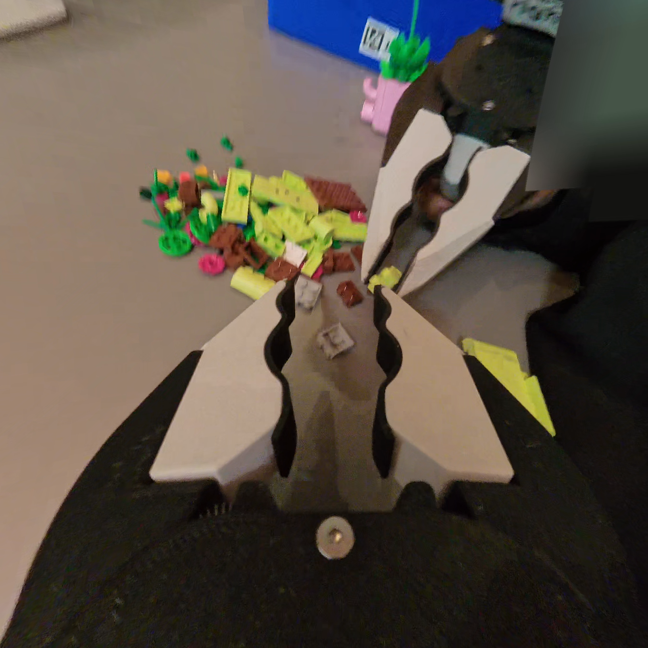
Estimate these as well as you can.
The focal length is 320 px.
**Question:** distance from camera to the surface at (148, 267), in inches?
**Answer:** ~8 in

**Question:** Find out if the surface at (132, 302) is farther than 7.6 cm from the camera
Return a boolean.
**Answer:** True

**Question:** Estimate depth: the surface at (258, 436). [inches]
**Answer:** ~3 in

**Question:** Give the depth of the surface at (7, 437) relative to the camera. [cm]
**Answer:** ~14 cm

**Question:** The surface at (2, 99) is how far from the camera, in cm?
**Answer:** ~23 cm

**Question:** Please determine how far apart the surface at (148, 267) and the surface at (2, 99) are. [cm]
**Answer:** ~17 cm

